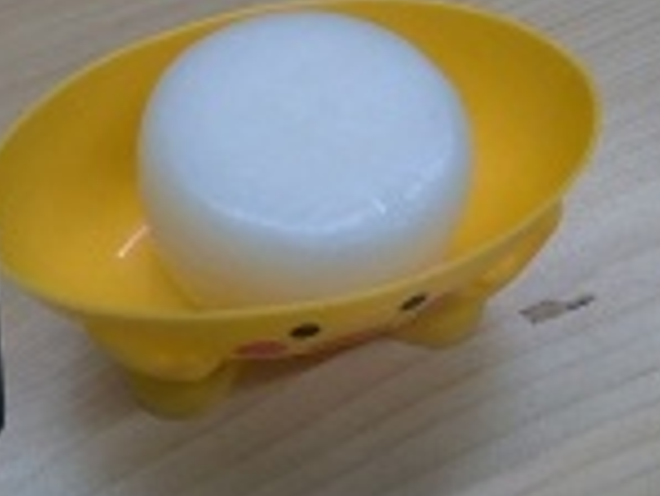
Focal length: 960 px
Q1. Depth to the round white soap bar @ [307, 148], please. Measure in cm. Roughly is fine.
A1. ~18 centimeters

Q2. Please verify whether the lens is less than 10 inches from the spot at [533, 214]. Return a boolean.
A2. True

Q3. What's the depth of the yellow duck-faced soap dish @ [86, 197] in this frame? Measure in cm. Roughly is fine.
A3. ~20 centimeters

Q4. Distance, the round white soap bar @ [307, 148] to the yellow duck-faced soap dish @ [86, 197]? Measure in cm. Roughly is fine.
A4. ~5 centimeters

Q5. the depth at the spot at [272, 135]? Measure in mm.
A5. ~178 millimeters

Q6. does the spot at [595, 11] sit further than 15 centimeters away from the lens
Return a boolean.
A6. True

